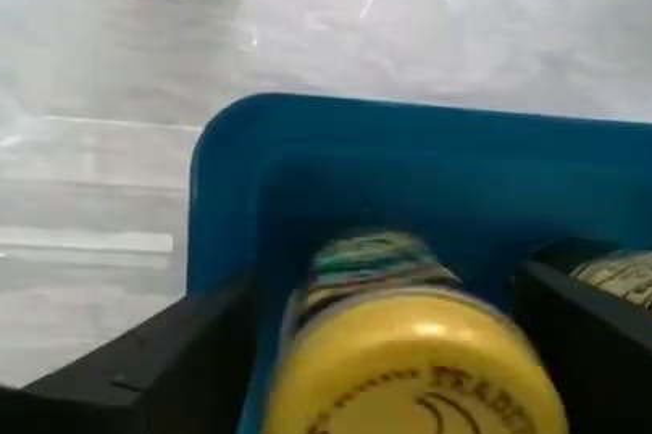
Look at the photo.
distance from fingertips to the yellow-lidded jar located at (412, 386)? 0.042 m
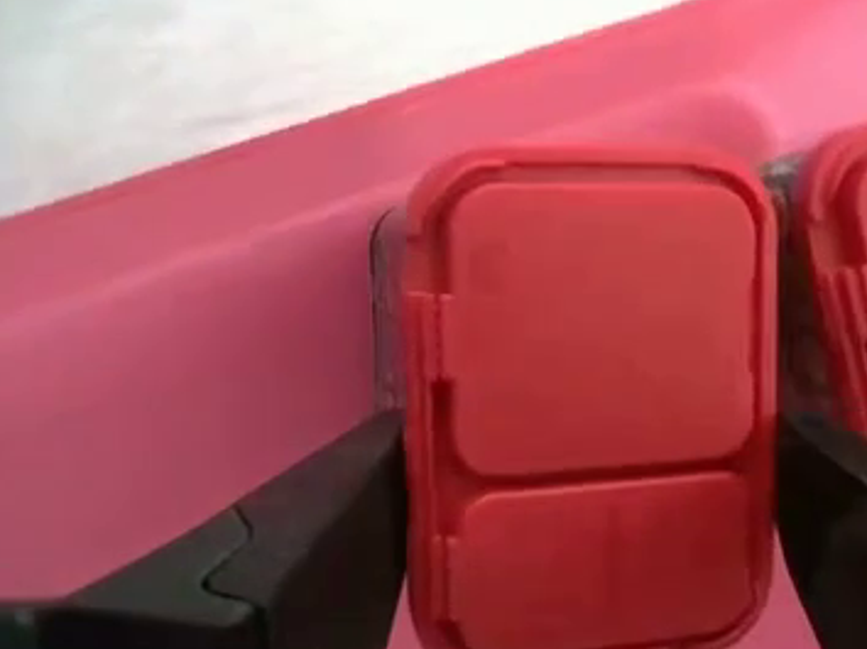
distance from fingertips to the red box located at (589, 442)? 0.008 m
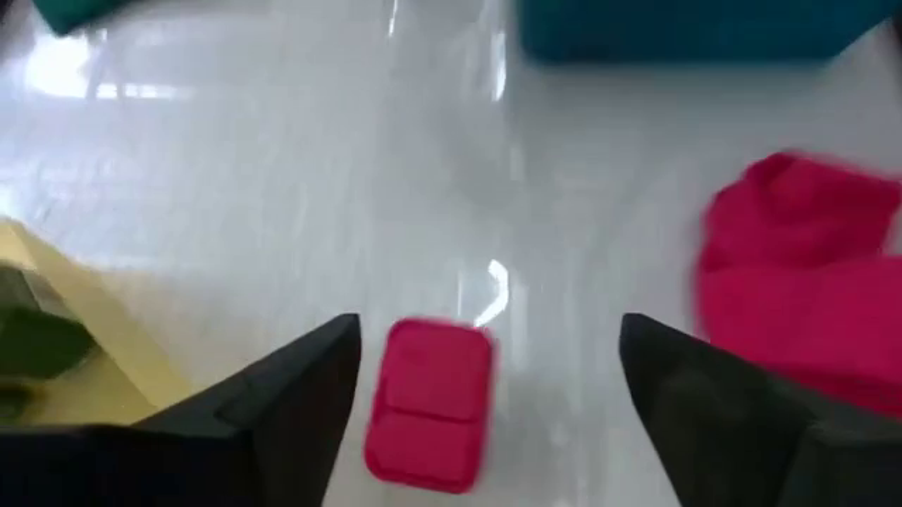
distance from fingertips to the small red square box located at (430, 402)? 0.087 m
